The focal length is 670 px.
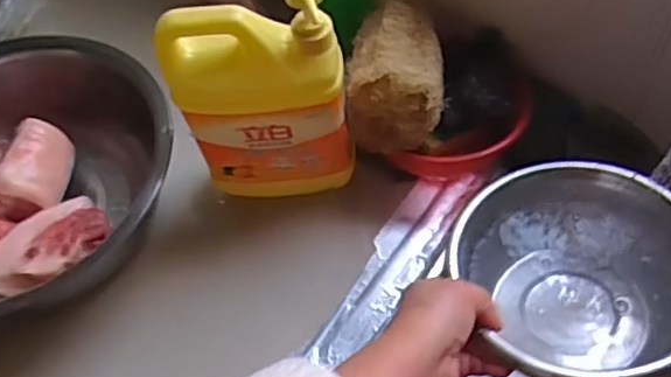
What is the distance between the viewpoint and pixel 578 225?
0.54m

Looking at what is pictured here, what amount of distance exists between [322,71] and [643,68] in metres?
0.32

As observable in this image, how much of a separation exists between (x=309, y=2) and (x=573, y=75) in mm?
337

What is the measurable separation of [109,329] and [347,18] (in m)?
0.45

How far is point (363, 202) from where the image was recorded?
0.73m

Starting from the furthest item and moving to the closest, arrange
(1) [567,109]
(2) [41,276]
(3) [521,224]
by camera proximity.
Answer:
(1) [567,109] → (2) [41,276] → (3) [521,224]

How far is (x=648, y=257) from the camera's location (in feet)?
1.67

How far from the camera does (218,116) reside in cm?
58.7

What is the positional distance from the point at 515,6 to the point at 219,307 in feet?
1.57

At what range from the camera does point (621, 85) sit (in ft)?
2.18

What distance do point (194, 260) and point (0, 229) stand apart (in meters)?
0.20

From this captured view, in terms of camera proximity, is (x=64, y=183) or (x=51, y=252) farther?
(x=64, y=183)

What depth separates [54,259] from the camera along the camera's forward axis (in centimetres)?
62.9

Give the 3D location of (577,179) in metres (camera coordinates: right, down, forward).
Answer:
(0.204, -0.007, 0.549)

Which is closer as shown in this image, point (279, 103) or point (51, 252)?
point (279, 103)

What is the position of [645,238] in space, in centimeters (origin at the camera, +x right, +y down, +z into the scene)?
(24.7, 4.0, 51.2)

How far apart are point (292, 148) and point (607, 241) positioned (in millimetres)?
289

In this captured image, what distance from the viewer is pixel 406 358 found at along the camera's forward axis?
0.38 meters

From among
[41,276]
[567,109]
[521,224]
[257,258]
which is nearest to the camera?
[521,224]

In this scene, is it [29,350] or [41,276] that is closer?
[41,276]

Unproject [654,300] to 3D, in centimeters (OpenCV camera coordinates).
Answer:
(25.1, 8.8, 50.4)

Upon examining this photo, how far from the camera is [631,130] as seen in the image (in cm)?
68.3

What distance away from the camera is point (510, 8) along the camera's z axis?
0.69m
